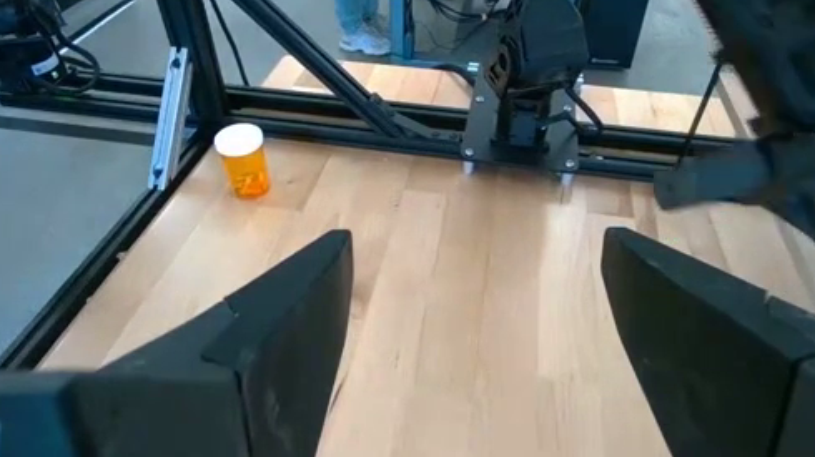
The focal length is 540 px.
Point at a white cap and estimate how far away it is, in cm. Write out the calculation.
Location: (238, 140)
Edges: (215, 145), (262, 134)
Apparent span = √((262 - 215)² + (145 - 134)²) = 48 px
Real span ≈ 4.6 cm
Depth = focal length · real span / apparent span = 540 · 4.6 / 48 = 51.8 cm
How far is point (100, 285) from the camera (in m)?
0.466
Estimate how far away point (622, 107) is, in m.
0.695
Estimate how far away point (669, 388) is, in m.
0.085
